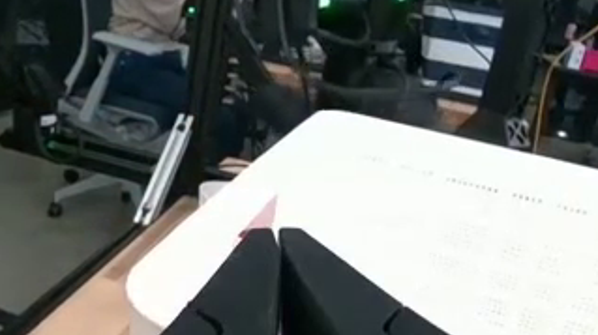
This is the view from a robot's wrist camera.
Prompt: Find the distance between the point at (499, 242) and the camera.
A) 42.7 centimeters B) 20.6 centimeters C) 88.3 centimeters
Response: A)

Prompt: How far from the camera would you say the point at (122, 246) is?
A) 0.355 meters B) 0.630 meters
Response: B)

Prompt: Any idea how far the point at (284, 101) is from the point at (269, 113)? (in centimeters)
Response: 1.6 centimeters

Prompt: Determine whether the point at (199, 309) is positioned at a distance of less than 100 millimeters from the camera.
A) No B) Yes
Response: B)

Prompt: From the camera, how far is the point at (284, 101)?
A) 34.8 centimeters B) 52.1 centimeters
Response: B)

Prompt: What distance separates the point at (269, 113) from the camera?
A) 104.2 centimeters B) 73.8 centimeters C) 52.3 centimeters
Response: C)

